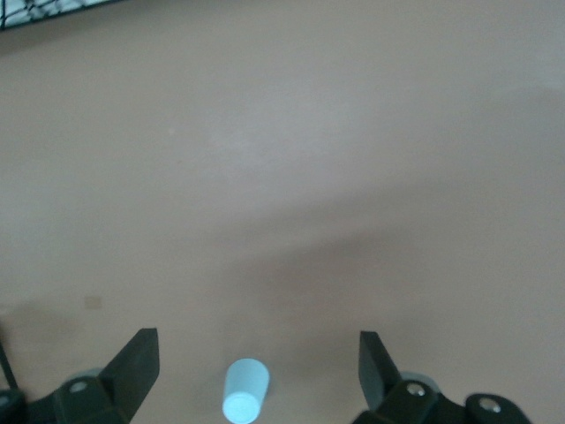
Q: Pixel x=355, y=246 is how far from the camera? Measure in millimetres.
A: ~573 millimeters
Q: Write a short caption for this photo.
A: Robot gripper above a plain tabletop
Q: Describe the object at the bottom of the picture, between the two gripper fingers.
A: A light blue cylinder
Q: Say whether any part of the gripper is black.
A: Yes, its fingers are black.
